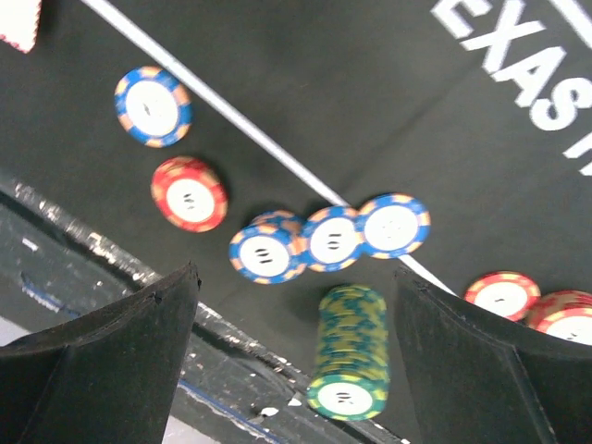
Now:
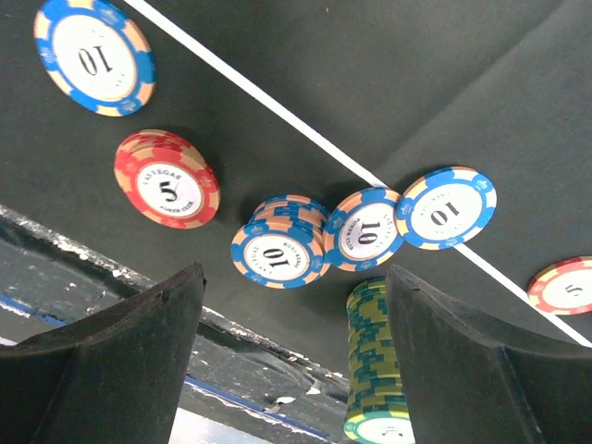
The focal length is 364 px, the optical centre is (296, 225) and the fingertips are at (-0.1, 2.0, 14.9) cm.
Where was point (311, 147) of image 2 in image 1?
[294, 174]
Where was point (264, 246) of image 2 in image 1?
[255, 246]
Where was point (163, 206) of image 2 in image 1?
[183, 213]
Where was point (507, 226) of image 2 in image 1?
[439, 242]
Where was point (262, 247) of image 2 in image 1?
[253, 247]
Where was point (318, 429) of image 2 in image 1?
out of view
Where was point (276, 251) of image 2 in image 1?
[264, 251]
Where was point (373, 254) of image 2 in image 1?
[337, 259]
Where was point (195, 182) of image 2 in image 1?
[210, 194]
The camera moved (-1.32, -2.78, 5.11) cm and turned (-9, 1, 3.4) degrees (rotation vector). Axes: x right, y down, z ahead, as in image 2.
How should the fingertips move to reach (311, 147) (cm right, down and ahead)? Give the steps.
Same point in image 1: (294, 174)
Lens distortion: small
Corrected for the turn = (294, 174) rotated by (9, -1, -3.4) degrees = (283, 114)
Disparity in y = 114 - 147 = -33 px
Pixels from centre = 114 - 225 = -111 px
Depth = (focal length * move down - pixels from centre * move ahead) / disparity = (364 * (-2.78) - (-111) * 5.11) / (-33) = (-1011.92 - (-567.21)) / (-33) = -444.71 / (-33) = 13.5 cm
Right of the camera = (x - centre x) * depth / focal length = (311 - 296) * 13.5 / 364 = 0.6 cm
Down from the camera = (y - centre y) * depth / focal length = (147 - 225) * 13.5 / 364 = -2.9 cm
Offset = (right, down, depth) - fingertips = (0.6, -2.9, 13.5) - (-0.1, 2.0, 14.9) = (0.7, -4.9, -1.4) cm
Between the fingers? no
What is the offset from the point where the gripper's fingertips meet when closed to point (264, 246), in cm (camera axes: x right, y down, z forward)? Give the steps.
Same point in image 1: (255, 246)
Lens distortion: small
Corrected for the turn = (255, 246) rotated by (9, -1, -3.4) degrees = (248, 191)
Disparity in y = 191 - 246 = -55 px
Pixels from centre = 191 - 225 = -34 px
Depth = (focal length * move down - pixels from centre * move ahead) / disparity = (364 * (-2.78) - (-34) * 5.11) / (-55) = (-1011.92 - (-173.74)) / (-55) = -838.18 / (-55) = 15.2 cm
Right of the camera = (x - centre x) * depth / focal length = (264 - 296) * 15.2 / 364 = -1.3 cm
Down from the camera = (y - centre y) * depth / focal length = (246 - 225) * 15.2 / 364 = 0.9 cm
Offset = (right, down, depth) - fingertips = (-1.3, 0.9, 15.2) - (-0.1, 2.0, 14.9) = (-1.2, -1.1, 0.3) cm
Between the fingers? maybe
